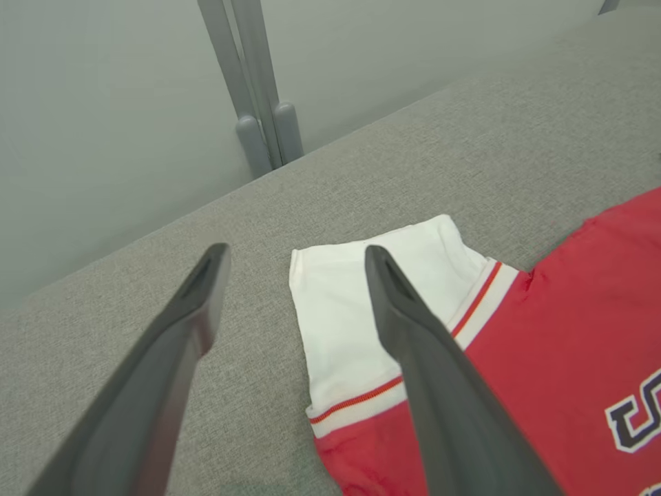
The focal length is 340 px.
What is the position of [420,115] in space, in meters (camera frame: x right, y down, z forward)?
(0.094, -0.141, 0.365)

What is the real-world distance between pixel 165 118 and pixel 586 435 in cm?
56.2

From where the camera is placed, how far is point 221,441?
196 mm

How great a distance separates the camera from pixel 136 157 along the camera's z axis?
0.49m

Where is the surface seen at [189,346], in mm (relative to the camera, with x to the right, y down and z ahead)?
(-32, 22, 73)

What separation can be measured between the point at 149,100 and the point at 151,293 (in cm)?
33.4

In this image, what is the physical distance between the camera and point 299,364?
21.8 centimetres

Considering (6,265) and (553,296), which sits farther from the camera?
(6,265)

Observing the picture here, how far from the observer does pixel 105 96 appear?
1.335 ft

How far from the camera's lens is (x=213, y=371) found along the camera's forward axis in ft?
0.71

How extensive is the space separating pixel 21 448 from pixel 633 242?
1.387 ft

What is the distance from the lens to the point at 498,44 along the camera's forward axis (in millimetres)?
753

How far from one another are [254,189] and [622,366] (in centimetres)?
28.8

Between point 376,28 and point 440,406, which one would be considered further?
point 376,28

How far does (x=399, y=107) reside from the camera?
72.4 centimetres

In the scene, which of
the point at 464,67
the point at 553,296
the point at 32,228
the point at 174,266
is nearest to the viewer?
the point at 553,296

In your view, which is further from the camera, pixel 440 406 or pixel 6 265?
pixel 6 265

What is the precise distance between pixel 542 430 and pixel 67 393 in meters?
0.29

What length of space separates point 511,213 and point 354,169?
0.13 meters

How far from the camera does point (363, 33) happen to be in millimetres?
549

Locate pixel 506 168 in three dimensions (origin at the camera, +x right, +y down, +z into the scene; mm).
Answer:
(146, -67, 298)

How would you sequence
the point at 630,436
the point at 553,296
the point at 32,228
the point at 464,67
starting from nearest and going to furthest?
the point at 630,436
the point at 553,296
the point at 32,228
the point at 464,67

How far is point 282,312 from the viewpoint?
237 mm
